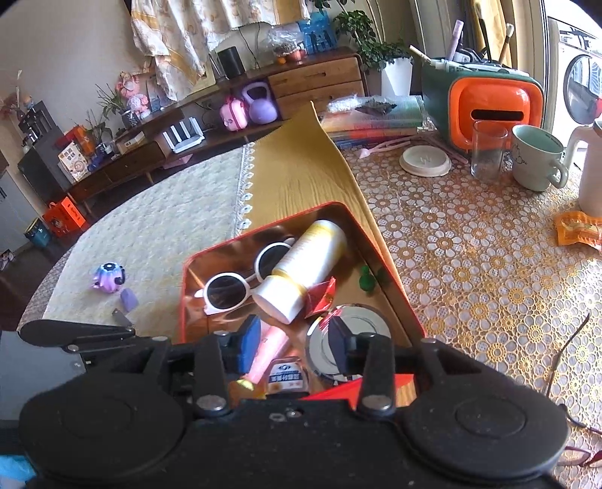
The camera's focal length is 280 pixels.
camera-to-point at (283, 121) distance:
152 cm
the point at (140, 62) farther than the point at (295, 167) by:
93 cm
the point at (397, 107) camera distance:
43 cm
depth at the point at (431, 165):
37 cm
